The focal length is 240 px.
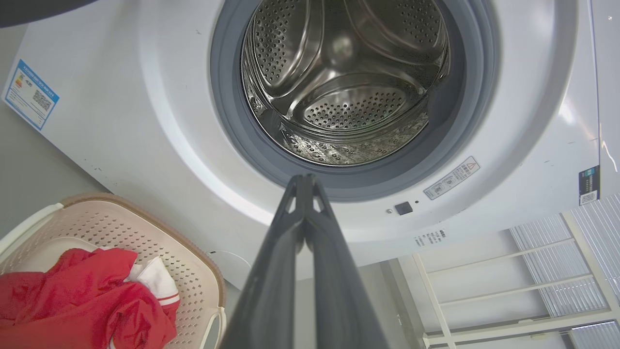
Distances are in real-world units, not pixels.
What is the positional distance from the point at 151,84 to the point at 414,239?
45.7 cm

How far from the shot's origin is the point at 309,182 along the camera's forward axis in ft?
0.321

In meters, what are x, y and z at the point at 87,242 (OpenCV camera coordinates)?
(-0.378, 0.129, 0.396)

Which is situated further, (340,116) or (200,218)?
(340,116)

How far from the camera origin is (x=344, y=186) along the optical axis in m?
0.392

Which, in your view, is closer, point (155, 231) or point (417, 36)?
point (155, 231)

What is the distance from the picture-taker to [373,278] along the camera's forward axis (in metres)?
1.375

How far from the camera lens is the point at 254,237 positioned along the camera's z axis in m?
0.453

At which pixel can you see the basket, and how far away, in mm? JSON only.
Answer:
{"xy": [193, 271], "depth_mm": 432}

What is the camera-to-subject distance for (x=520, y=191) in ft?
1.041

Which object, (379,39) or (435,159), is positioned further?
(379,39)

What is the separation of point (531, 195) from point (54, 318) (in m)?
0.649

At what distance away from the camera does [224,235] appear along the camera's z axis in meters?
0.466

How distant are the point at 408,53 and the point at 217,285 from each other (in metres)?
0.663

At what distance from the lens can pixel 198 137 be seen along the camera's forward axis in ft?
1.202

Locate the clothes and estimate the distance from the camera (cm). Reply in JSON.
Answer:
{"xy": [83, 295], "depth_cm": 31.6}

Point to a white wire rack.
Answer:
[508,291]

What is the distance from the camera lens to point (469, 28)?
23.8 centimetres

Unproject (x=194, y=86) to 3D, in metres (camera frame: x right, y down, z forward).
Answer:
(-0.153, -0.110, 0.321)

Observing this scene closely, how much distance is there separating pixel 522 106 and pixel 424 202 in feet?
0.590
